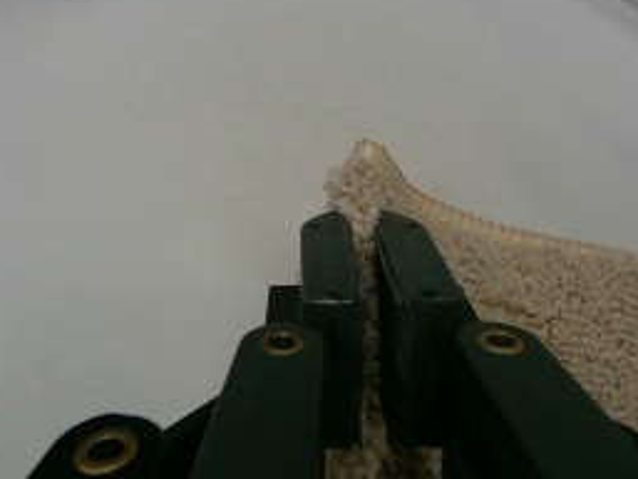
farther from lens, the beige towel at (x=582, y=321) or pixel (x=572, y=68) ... pixel (x=572, y=68)
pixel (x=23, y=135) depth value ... 199 millimetres
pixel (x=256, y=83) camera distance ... 209 millimetres
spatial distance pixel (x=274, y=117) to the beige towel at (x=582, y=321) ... 123 millimetres
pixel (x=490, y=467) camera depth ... 64 millimetres
